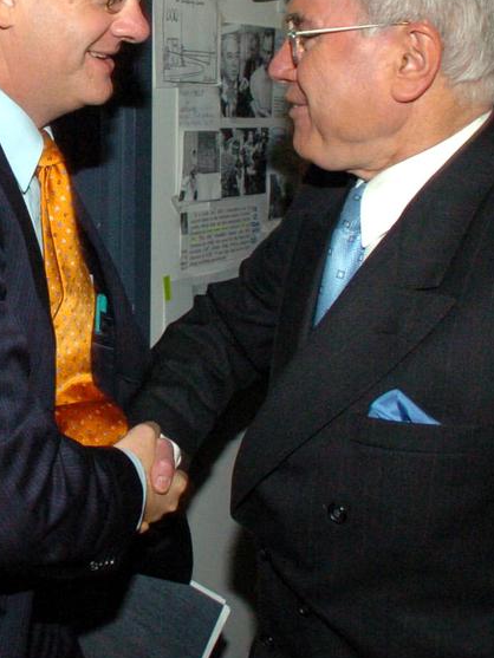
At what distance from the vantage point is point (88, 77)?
1.57 m

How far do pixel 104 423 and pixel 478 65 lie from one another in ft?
2.80

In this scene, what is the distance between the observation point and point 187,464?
1.87 meters

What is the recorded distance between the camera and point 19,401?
4.13 feet

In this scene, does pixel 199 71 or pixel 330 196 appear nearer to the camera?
pixel 330 196

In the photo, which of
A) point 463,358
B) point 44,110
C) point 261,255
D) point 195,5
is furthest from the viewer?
point 195,5

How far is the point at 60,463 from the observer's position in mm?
1344

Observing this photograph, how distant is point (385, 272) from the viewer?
142 centimetres

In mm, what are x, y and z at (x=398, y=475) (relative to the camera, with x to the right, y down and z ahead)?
(206, 199, 1368)

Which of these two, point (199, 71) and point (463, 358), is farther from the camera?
point (199, 71)

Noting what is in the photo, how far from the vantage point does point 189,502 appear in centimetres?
260

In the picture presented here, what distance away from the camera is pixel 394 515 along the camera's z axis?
4.54 feet

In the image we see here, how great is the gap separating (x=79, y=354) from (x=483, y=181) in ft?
2.39

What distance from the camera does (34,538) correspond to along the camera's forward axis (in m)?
1.29

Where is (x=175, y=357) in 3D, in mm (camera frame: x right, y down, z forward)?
(-138, 54, 1901)

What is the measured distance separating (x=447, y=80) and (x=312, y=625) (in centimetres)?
85

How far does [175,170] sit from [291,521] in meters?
1.15

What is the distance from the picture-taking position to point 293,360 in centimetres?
148

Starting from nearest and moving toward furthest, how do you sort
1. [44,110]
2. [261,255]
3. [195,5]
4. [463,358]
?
[463,358] < [44,110] < [261,255] < [195,5]

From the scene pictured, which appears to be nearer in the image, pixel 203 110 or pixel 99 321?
pixel 99 321

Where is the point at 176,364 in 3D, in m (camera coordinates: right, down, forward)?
(-0.13, 0.07, 1.89)

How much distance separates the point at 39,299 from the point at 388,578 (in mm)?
631

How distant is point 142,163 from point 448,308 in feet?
3.54
